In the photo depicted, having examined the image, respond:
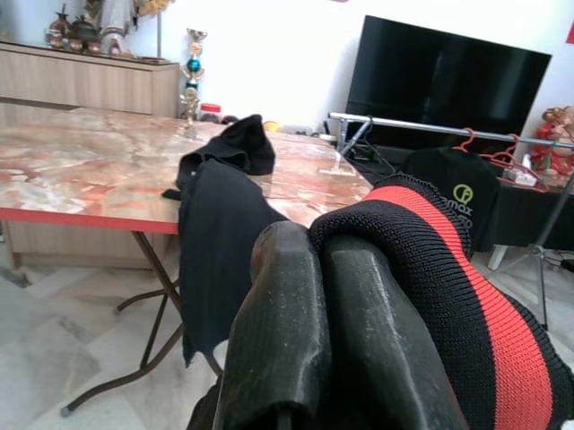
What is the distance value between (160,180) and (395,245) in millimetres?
665

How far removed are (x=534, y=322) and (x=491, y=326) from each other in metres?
0.02

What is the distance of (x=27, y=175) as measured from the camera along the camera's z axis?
0.61m

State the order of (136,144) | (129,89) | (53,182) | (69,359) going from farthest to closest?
(129,89)
(69,359)
(136,144)
(53,182)

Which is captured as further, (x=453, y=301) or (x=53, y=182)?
(x=53, y=182)

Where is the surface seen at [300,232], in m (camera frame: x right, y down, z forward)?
(0.002, 0.004, 0.088)

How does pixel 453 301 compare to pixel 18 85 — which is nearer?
pixel 453 301

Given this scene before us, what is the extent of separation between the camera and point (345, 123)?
49.92 inches

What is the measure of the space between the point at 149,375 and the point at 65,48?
109.7 cm

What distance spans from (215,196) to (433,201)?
18.25 inches

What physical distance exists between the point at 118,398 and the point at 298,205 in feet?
2.69

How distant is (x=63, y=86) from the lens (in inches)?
48.12

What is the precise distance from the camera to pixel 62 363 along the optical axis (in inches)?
43.57

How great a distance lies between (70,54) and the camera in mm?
1190

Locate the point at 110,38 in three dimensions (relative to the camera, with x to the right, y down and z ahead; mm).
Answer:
(-703, -690, 1416)

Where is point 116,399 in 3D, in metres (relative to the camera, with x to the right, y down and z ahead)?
(-0.495, 0.520, 1.029)

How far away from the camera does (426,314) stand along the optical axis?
0.08m

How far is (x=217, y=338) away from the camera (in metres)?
0.55

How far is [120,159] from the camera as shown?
0.77 metres

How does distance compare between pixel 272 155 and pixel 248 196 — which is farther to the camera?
pixel 272 155

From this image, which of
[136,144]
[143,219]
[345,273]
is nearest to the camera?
[345,273]

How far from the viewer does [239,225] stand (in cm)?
52.6

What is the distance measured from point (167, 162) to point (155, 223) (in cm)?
29.5
